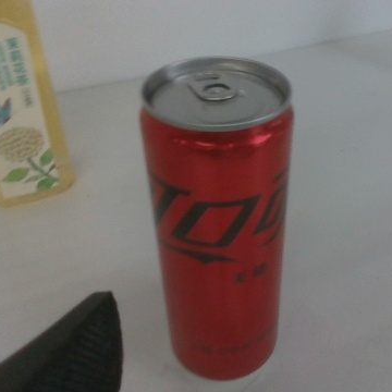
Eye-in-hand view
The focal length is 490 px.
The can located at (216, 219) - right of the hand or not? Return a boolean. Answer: false
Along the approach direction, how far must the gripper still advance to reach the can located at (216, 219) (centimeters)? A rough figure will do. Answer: 7
